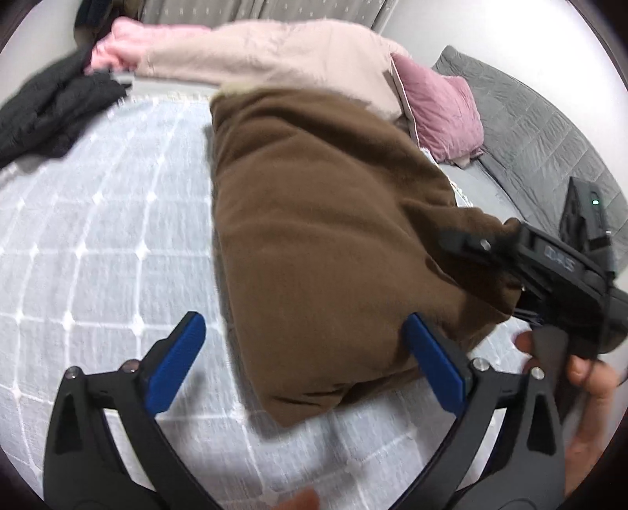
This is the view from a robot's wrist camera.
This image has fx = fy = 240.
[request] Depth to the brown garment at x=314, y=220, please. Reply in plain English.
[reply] I'd estimate 144 millimetres.
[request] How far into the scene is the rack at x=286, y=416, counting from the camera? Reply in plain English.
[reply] I can't spot any rack.
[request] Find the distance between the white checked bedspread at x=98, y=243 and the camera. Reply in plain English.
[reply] The depth is 172 millimetres.
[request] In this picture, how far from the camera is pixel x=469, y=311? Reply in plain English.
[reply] Roughly 133 millimetres from the viewpoint.
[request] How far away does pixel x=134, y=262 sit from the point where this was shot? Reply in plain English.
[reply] I'd estimate 177 millimetres.
